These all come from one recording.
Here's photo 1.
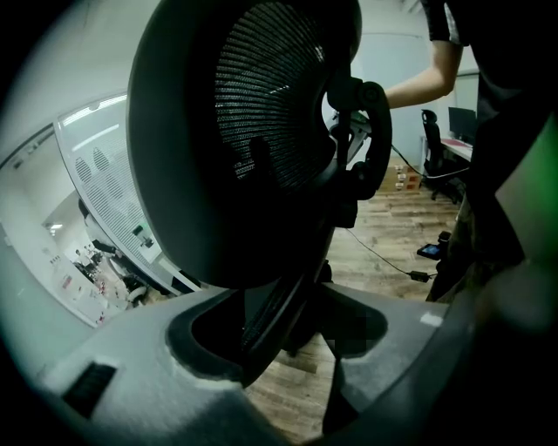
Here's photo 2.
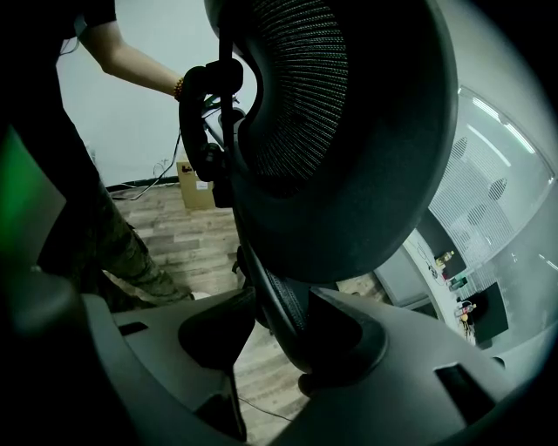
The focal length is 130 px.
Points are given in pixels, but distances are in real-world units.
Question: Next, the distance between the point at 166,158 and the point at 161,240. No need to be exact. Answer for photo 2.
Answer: 0.97 m

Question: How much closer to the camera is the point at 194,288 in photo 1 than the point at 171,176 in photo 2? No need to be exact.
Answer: 0.27 m

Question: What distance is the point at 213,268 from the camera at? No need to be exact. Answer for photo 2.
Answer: 0.99 m

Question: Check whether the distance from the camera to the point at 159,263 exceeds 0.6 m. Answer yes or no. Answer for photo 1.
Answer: Yes

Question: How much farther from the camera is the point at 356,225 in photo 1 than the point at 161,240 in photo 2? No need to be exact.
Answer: 0.41 m

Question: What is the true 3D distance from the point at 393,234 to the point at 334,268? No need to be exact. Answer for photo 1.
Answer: 0.75 m

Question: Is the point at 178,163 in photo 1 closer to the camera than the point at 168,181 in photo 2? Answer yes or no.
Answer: Yes

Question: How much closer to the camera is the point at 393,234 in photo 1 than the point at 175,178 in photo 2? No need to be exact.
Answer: 0.28 m

